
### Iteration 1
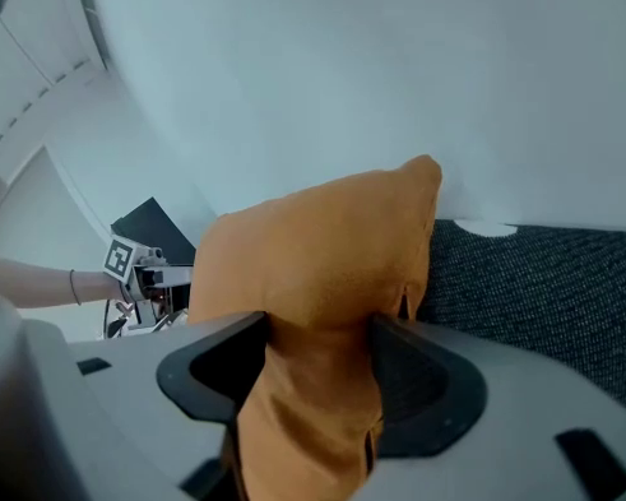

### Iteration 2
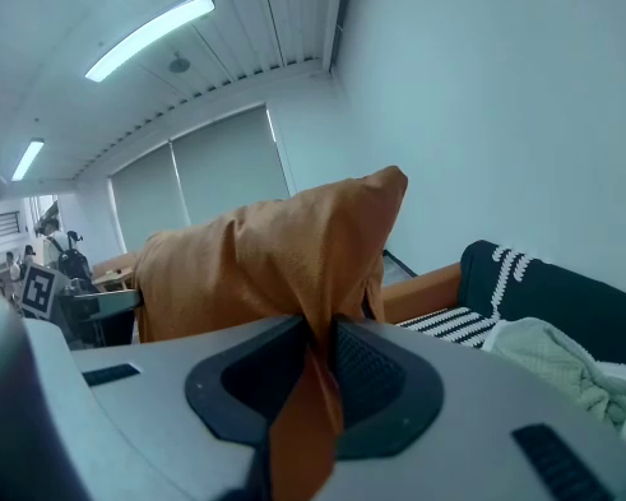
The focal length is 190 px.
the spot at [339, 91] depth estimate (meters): 2.02
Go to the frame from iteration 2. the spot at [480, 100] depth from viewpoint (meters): 0.48
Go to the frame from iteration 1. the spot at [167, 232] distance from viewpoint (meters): 1.29
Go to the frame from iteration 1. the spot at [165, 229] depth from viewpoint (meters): 1.27
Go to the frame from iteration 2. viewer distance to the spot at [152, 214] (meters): 2.69
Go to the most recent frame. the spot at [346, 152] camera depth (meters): 2.29
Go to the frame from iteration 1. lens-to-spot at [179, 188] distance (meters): 1.63
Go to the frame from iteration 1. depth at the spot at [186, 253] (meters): 1.40
